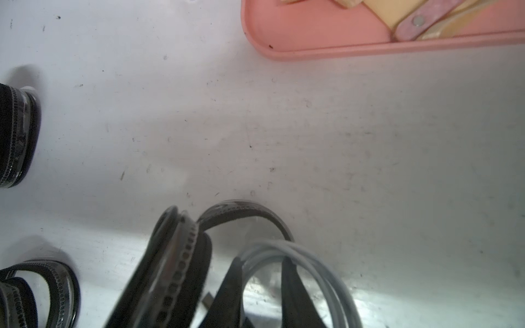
Query: What would it take, sideways and vertically, for the arm to point at the pink tray @ (x=305, y=30)?
A: left 3.0 cm and down 10.8 cm
B: left 3.0 cm and up 10.8 cm
C: right 3.0 cm and down 10.8 cm
D: right 3.0 cm and up 10.8 cm
Result: D: right 3.0 cm and up 10.8 cm
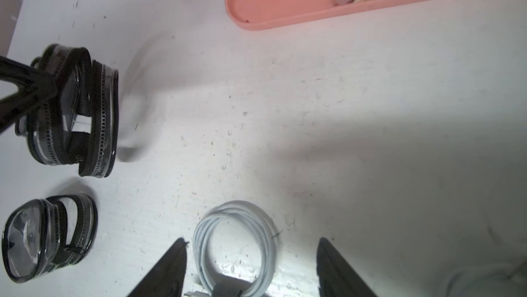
Query: What would it take, sideways and vertically, for the arm to point at the pink tray @ (x=282, y=4)?
A: left 2.7 cm and down 10.9 cm
B: right 2.7 cm and up 10.9 cm
C: left 2.7 cm and up 10.9 cm
D: right 2.7 cm and down 10.9 cm
Result: B: right 2.7 cm and up 10.9 cm
